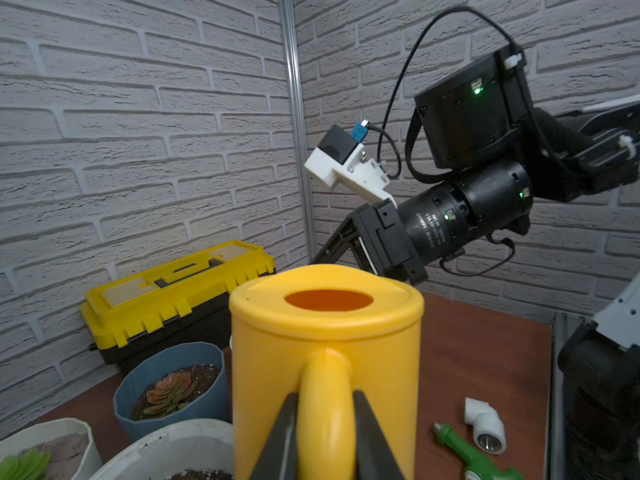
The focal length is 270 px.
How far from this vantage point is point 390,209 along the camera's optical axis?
8.40 inches

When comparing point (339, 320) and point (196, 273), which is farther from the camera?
point (196, 273)

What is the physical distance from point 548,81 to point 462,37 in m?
0.199

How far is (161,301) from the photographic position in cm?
50.2

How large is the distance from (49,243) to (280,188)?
22.64 inches

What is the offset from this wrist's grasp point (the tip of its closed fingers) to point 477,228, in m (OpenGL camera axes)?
(0.130, 0.062, -0.131)

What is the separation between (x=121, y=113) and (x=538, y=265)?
3.127 ft

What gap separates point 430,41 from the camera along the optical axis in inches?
25.28

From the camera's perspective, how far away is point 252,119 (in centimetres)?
81.0

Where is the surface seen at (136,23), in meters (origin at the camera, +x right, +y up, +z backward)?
(-0.373, 0.414, -0.571)

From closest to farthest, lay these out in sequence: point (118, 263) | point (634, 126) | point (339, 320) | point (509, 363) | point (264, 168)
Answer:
point (339, 320) < point (634, 126) < point (509, 363) < point (118, 263) < point (264, 168)

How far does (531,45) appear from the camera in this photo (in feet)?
1.712

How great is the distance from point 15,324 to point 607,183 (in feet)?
2.795

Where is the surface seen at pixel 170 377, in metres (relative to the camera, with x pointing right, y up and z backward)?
(-0.222, -0.192, -0.401)

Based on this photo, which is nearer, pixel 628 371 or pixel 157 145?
pixel 628 371

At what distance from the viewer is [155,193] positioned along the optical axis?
0.631 metres

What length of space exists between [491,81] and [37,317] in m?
0.775

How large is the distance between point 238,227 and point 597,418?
0.805 meters

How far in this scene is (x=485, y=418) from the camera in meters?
0.355

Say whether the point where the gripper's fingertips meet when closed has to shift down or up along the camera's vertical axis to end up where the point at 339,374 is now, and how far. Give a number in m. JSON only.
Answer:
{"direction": "up", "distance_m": 0.020}

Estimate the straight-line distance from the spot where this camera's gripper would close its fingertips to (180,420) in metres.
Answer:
0.316

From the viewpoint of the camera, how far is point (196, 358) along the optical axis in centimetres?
43.8

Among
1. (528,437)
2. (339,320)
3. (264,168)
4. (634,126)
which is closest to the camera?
(339,320)

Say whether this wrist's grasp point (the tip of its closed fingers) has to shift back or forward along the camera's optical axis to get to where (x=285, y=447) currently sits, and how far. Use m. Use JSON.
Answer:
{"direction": "back", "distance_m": 0.037}

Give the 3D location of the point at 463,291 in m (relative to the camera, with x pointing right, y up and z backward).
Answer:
(0.397, -0.135, -0.731)

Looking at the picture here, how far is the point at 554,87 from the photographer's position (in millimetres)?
516

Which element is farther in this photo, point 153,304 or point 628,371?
point 153,304
